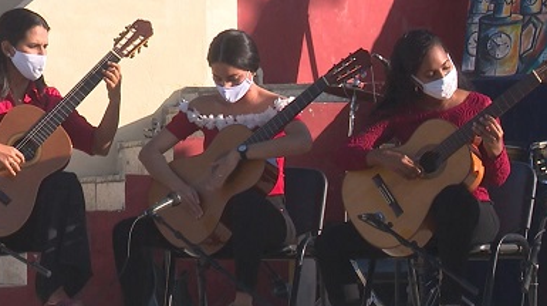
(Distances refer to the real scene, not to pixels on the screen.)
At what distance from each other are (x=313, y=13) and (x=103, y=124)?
6.38 meters

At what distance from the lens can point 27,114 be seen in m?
12.7

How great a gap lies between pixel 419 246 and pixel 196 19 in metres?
6.49

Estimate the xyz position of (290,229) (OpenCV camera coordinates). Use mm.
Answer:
(62, 279, 12323)

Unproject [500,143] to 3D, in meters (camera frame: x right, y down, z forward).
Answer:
(0.78, -0.03, 11.54)

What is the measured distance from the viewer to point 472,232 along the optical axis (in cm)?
1147

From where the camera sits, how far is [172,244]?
12.5 m

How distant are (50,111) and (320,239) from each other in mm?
1267

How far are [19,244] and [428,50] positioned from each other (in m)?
1.89

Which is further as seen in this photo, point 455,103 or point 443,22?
point 443,22

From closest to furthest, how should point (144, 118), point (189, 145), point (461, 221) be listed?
point (461, 221)
point (189, 145)
point (144, 118)

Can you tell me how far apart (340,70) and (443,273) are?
101cm

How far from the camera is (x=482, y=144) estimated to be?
11.7m

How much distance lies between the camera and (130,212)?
1619 centimetres

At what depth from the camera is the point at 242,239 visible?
40.0 feet

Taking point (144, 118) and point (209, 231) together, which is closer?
point (209, 231)

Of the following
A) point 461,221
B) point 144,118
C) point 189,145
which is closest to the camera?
point 461,221

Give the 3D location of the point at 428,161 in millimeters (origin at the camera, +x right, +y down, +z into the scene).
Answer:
(536, 29, 11698)

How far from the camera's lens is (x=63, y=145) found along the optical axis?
12.7 metres

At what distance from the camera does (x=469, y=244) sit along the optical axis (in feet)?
37.7

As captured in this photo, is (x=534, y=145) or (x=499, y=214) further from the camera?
(x=534, y=145)

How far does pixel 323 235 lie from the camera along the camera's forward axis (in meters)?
12.0

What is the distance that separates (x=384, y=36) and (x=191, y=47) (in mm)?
2086
